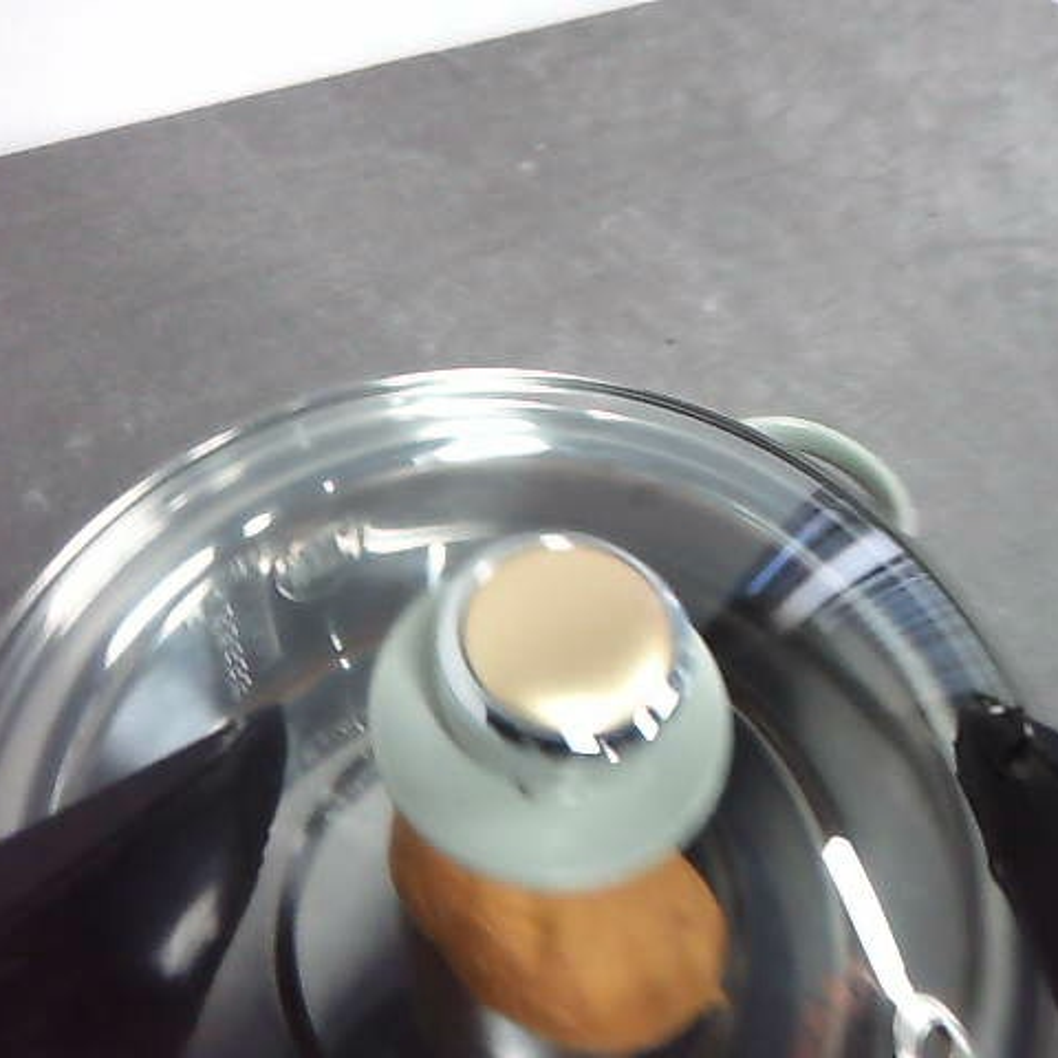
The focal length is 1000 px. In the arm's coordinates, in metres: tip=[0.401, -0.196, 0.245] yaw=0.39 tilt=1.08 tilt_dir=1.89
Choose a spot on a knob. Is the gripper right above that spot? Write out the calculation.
Knob: pixel (552, 677)
Spot straight below the gripper: (558, 1020)
Error right in the image ~ -0.009 m
Error up in the image ~ 0.031 m
Image right, in the arm's axes = (cos(yaw), sin(yaw)) = (cos(0.39), sin(0.39)) = (0.925, 0.380)
Image up, in the arm's axes = (-sin(yaw), cos(yaw)) = (-0.380, 0.925)
Move = error right * image right + error up * image up = -0.009 * (0.925, 0.380) + 0.031 * (-0.380, 0.925) = (-0.020, 0.025) m
New position = tip + move = (0.401, -0.196) + (-0.020, 0.025) = (0.381, -0.171) m
Distance to move = sqrt((-0.020)**2 + 0.025**2) = 0.032 m
Lined up (within 0.02 m)? 0.032 >= 0.02, so no
